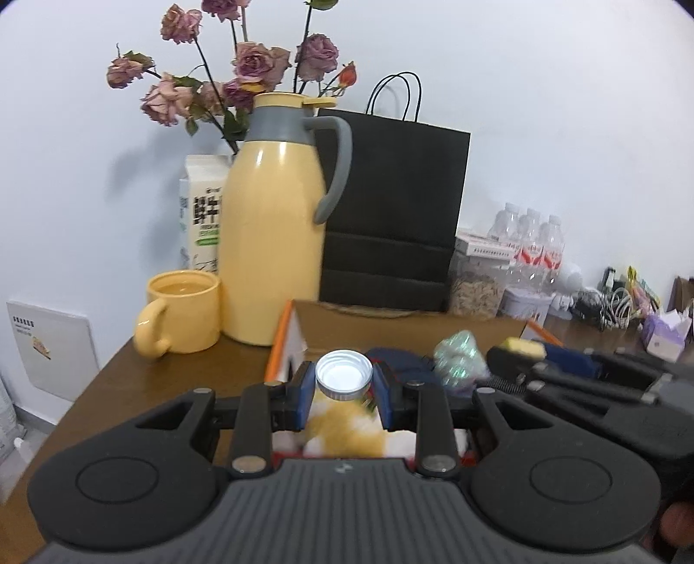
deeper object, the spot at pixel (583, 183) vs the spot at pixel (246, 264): the spot at pixel (583, 183)
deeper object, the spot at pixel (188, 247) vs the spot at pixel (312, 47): the spot at pixel (188, 247)
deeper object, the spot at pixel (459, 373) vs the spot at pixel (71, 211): the spot at pixel (71, 211)
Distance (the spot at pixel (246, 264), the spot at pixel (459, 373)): 26.8 centimetres
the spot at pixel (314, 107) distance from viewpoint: 34.6 centimetres
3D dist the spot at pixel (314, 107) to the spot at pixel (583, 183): 67.8 centimetres
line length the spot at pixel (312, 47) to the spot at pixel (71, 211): 66.3 centimetres
